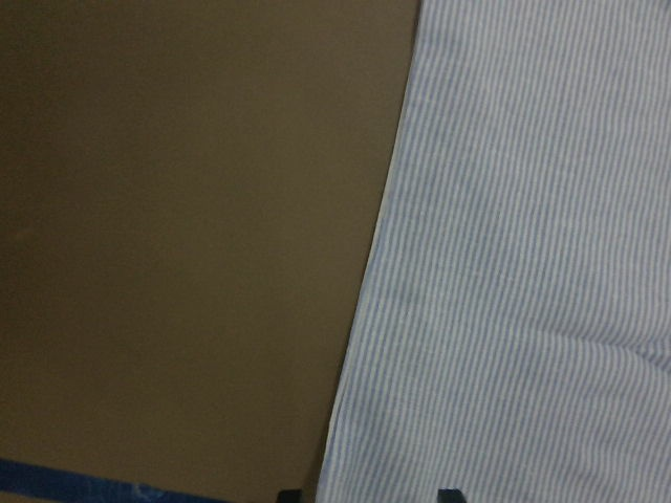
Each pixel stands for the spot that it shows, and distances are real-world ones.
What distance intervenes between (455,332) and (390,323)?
0.03 meters

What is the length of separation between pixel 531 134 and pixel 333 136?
0.257 feet

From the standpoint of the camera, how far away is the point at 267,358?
16.9 centimetres

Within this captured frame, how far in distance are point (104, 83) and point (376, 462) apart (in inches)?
6.44

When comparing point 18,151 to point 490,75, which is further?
point 490,75

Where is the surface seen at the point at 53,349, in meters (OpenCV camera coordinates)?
(-0.094, 0.032, 0.162)

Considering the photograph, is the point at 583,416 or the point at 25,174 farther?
the point at 583,416

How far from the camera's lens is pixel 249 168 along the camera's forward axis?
17.2 centimetres

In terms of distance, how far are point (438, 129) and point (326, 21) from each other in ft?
0.19

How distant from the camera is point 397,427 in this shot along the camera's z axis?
6.87 inches

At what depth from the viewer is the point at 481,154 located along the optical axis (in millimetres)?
185

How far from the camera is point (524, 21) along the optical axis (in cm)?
19.1

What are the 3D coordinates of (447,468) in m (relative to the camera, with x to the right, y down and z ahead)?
(0.040, 0.078, 0.177)

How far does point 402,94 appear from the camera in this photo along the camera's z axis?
7.12 inches

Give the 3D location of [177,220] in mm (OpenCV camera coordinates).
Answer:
(-55, -12, 169)

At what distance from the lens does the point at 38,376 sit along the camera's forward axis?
0.528 feet

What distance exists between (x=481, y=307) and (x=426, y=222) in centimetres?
3.8

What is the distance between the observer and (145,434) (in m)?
0.16

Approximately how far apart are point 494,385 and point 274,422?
8.2 centimetres

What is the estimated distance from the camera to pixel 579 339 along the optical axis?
0.618 feet

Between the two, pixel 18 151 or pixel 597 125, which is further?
pixel 597 125
